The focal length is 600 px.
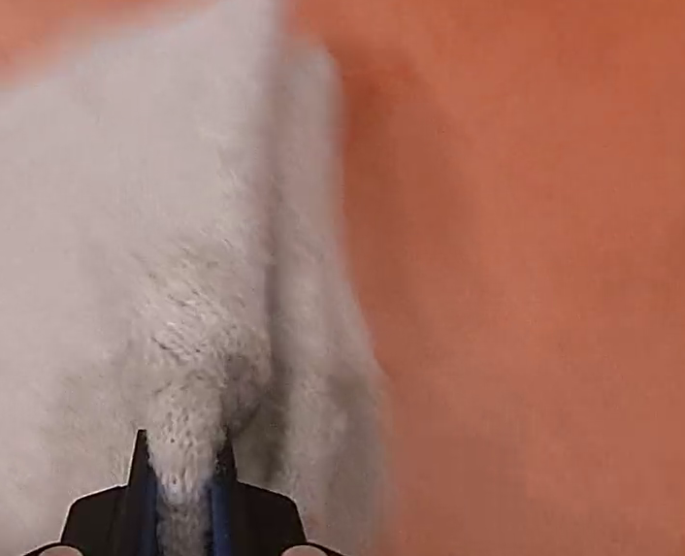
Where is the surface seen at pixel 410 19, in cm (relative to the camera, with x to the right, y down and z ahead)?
(4.3, -13.7, 30.1)

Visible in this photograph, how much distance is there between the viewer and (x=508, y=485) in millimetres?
181

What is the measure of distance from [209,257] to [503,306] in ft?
0.37

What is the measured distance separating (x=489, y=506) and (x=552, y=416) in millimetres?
36

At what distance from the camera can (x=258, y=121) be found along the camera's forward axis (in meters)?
0.19

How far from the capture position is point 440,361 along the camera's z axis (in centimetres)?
20.8

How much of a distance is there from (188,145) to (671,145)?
200mm

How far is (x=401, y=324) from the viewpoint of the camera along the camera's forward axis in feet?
0.71

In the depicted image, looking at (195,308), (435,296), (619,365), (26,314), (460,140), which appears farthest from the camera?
(460,140)

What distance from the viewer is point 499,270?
220 mm

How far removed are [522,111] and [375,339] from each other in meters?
0.12

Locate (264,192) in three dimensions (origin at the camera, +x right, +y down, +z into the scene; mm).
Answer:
(-23, -25, 175)

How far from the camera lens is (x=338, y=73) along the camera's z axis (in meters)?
0.29

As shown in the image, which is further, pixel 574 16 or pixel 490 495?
pixel 574 16

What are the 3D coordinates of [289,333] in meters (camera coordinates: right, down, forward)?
(-0.014, 0.015, 0.164)

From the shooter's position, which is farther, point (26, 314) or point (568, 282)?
point (568, 282)

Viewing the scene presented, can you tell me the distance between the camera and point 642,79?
248 millimetres

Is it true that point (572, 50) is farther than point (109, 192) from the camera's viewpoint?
Yes

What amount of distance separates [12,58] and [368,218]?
0.35m

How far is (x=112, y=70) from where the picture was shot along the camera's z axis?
229 mm

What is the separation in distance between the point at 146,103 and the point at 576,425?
0.19m

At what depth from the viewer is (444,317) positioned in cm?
21.5

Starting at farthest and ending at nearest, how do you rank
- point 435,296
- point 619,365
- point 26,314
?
1. point 435,296
2. point 619,365
3. point 26,314
